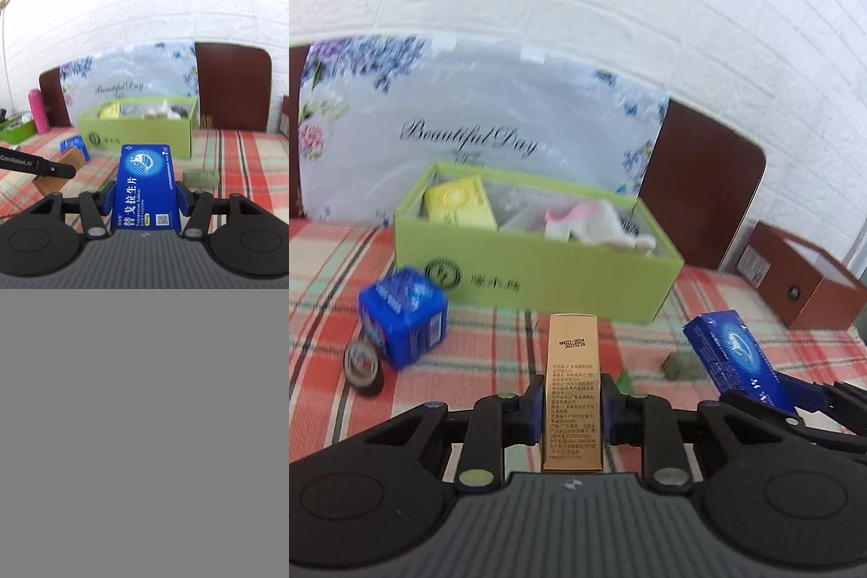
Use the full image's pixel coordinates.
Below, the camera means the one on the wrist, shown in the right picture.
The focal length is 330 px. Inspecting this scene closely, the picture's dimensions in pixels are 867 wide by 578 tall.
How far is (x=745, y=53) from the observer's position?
358 millimetres

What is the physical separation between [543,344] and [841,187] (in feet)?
2.391

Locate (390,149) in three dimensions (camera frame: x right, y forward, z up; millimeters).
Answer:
(-232, 337, 175)

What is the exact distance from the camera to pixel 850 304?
0.482 metres

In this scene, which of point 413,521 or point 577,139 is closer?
point 413,521

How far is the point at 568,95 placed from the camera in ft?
1.156

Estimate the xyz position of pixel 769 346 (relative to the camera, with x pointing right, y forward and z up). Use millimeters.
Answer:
(275, 412, -80)

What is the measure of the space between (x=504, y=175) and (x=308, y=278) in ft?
0.863

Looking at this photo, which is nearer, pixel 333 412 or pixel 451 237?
pixel 333 412

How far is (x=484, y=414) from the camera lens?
85 millimetres

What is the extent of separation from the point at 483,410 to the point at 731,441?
0.068 metres

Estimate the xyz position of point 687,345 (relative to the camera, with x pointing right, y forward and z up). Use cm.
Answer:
(12.8, 36.6, -6.5)

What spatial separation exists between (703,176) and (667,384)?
1.047 ft

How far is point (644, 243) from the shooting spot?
29.7 cm

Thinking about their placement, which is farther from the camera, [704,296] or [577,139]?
[704,296]

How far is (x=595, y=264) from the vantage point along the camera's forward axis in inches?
11.98

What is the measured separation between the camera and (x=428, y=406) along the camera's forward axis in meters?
0.089

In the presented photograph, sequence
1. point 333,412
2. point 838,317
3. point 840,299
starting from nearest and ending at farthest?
point 333,412, point 840,299, point 838,317

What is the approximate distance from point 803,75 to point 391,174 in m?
0.669

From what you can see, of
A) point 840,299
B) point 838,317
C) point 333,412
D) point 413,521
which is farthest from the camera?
point 838,317

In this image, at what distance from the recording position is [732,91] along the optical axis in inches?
15.61

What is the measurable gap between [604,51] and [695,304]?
362 mm

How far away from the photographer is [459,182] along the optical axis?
33.9 centimetres
